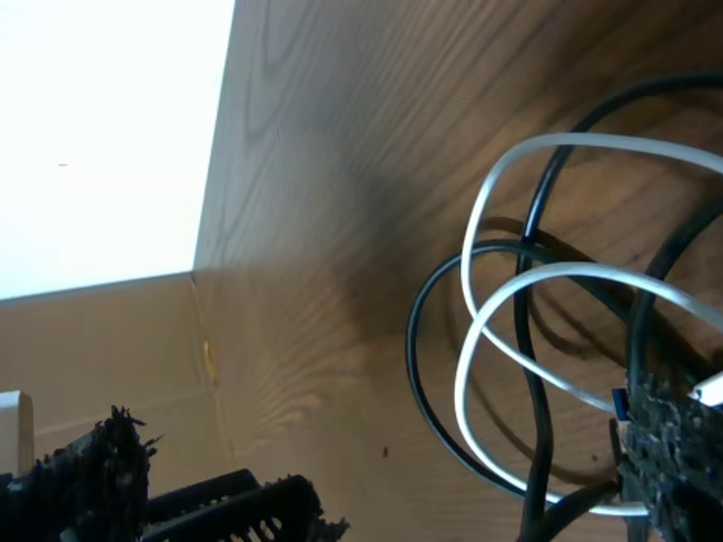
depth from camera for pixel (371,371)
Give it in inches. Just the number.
11.7
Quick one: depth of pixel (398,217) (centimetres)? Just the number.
24.5
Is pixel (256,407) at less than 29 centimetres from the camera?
No
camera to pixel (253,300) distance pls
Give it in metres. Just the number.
0.525
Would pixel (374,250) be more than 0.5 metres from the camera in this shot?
No
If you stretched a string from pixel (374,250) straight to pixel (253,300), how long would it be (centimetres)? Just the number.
28.3
